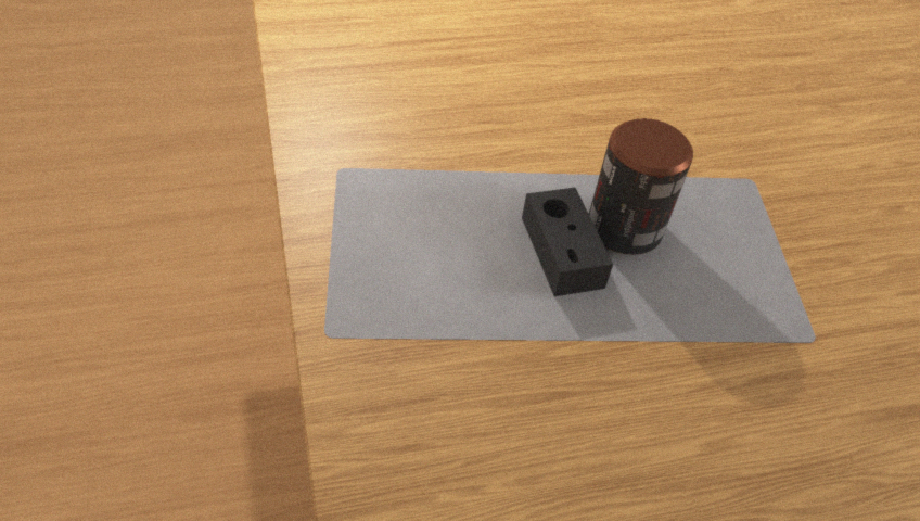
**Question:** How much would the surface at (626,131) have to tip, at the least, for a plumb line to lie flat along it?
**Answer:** About 90°.

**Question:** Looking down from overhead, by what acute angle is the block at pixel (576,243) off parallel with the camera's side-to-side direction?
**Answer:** About 76°.

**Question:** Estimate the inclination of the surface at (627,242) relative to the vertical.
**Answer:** About 0°.

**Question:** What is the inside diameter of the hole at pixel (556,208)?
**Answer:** About 25 millimeters.

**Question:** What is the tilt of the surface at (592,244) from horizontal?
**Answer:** About 0°.

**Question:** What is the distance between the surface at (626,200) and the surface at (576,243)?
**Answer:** About 58 millimeters.

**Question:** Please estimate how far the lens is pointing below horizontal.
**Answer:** About 49°.

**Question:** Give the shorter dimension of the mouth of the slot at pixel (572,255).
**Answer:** About 8 millimeters.

